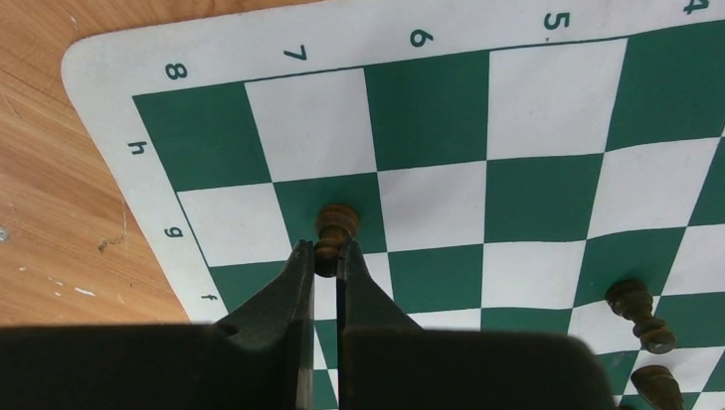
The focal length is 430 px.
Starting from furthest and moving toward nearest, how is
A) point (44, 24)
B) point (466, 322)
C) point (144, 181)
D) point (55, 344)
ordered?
point (466, 322), point (144, 181), point (44, 24), point (55, 344)

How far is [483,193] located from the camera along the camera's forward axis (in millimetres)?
153

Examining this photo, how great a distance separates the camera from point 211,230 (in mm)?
165

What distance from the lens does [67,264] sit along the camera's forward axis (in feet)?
0.584

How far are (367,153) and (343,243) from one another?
1.24 inches

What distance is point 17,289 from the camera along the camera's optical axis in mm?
187

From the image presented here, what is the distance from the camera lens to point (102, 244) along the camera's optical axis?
0.560ft

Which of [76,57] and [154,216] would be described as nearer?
[76,57]

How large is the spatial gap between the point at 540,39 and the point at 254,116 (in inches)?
3.51

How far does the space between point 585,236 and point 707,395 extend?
13.8 centimetres

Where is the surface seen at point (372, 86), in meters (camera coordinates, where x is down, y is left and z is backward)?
(-0.036, -0.003, -0.131)

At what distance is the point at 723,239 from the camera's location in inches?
6.47

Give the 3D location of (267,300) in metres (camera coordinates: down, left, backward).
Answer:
(0.020, 0.020, -0.090)

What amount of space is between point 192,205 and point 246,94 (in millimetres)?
51

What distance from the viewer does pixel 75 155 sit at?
0.147m

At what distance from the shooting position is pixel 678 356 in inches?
8.12

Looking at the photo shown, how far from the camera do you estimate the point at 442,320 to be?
19.3 centimetres

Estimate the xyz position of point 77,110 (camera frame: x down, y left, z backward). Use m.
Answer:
(-0.031, 0.093, -0.135)

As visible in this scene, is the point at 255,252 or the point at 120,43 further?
the point at 255,252

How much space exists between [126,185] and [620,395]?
0.830 ft

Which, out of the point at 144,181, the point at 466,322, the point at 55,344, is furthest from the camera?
the point at 466,322

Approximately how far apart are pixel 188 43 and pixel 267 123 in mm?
33
